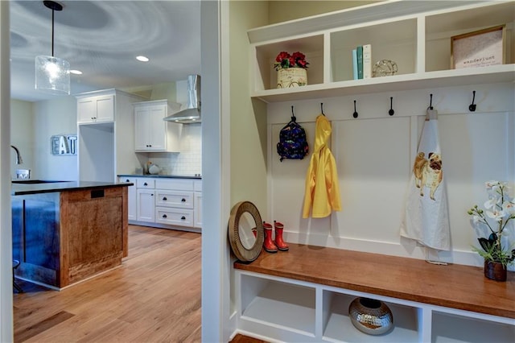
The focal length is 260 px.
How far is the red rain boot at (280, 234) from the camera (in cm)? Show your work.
Opposite edges: (276, 220), (283, 251)
Physical size ≈ 22.4 cm
Apparent size = sqrt((283 - 276)^2 + (251 - 220)^2) = 32 px
Distance = focal length * physical size / apparent size = 260 * 22.4 / 32 = 182.0 cm
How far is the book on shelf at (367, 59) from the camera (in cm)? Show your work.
Opposite edges: (367, 44), (367, 78)
Physical size ≈ 20.5 cm
Apparent size = 78 - 44 = 34 px
Distance = focal length * physical size / apparent size = 260 * 20.5 / 34 = 156.8 cm
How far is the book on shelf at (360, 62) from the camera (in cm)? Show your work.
Opposite edges: (359, 46), (359, 79)
Physical size ≈ 20.0 cm
Apparent size = 79 - 46 = 33 px
Distance = focal length * physical size / apparent size = 260 * 20.0 / 33 = 157.6 cm
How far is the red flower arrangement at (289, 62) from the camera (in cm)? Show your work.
Opposite edges: (273, 65), (309, 63)
Physical size ≈ 24.0 cm
Apparent size = sqrt((309 - 273)^2 + (65 - 63)^2) = 36 px
Distance = focal length * physical size / apparent size = 260 * 24.0 / 36 = 173.3 cm
